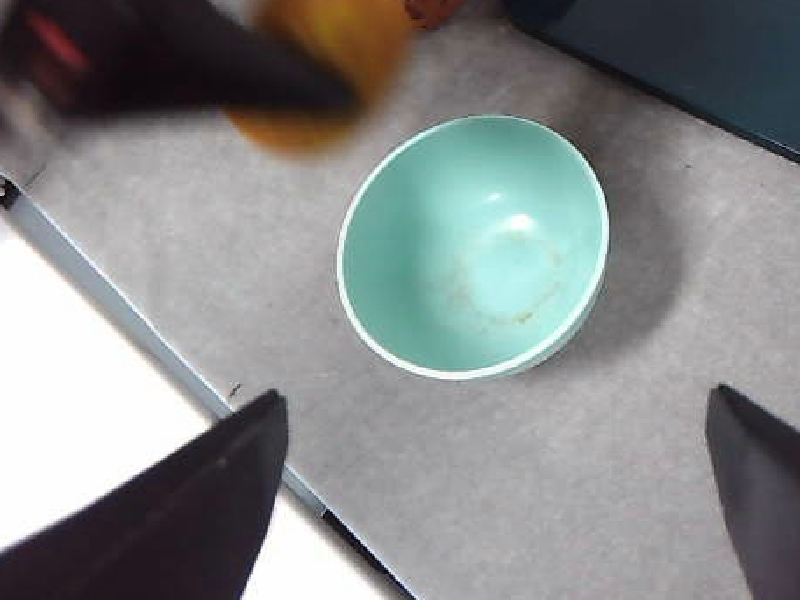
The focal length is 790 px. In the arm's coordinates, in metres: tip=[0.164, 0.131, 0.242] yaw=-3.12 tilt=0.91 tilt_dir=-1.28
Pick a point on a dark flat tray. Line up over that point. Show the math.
Dark flat tray: at (799, 0)
Where the gripper would land: (679, 558)
Error right in the image ≈ 0.084 m
Error up in the image ≈ 0.250 m
Image right, in the arm's axes = (cos(yaw), sin(yaw)) = (cos(-3.12), sin(-3.12)) = (-1.000, -0.022)
Image up, in the arm's axes = (-sin(yaw), cos(yaw)) = (0.022, -1.000)
Move = error right × image right + error up × image up = 0.084 × (-1.000, -0.022) + 0.250 × (0.022, -1.000) = (-0.079, -0.252) m
Target = tip + move = (0.164, 0.131) + (-0.079, -0.252) = (0.085, -0.121) m
Distance to move = √((-0.079)² + (-0.252)²) = 0.264 m
Lined up already (within 0.02 m)? 0.264 ≥ 0.02, so no
